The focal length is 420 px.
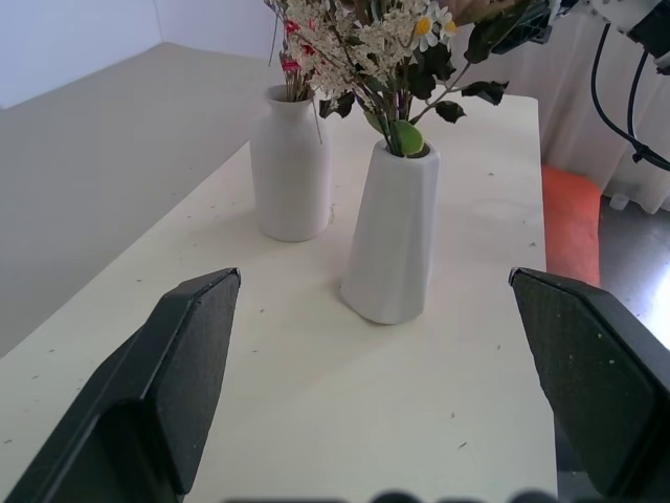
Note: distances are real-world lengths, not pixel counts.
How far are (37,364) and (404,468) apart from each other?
0.277 metres

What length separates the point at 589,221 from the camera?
3.486 feet

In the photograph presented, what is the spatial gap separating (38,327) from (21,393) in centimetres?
6.1

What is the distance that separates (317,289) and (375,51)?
0.668 ft

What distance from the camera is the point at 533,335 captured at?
3.67 inches

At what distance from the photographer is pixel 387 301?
1.042 feet

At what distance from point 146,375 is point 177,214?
416mm

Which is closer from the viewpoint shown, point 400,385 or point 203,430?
point 203,430

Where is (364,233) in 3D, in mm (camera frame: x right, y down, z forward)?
(21, -15, 295)

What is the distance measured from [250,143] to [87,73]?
61.1 centimetres

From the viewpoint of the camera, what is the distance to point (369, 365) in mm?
314

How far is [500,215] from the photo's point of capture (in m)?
0.464

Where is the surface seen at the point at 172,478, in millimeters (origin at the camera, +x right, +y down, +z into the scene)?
(-26, 36, 66)

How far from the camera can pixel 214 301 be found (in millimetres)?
85

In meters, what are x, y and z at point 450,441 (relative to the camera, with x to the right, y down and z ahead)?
(0.076, 0.124, 0.272)

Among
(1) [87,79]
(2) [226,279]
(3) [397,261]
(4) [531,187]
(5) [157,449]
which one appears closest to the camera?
(5) [157,449]

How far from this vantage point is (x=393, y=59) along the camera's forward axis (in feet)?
0.751

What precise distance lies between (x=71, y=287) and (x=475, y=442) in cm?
35.4

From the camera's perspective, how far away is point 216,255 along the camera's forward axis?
40.1cm

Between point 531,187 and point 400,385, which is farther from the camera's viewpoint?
point 531,187

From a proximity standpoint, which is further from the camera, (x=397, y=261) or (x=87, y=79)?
(x=87, y=79)

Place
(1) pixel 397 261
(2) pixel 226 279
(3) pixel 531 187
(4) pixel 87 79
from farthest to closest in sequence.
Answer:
(4) pixel 87 79 → (3) pixel 531 187 → (1) pixel 397 261 → (2) pixel 226 279

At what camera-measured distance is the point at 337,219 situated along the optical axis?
0.446 metres
